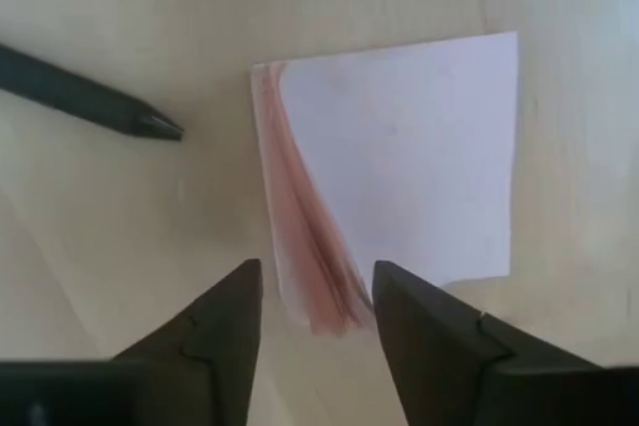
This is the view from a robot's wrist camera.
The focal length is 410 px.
Q1. How would the gripper need to translate, in its own coordinates, for its tips to touch the dark pen in meters? Format: JSON Count left and down and forward as positive.
A1. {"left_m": 0.070, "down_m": -0.054, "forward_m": 0.002}

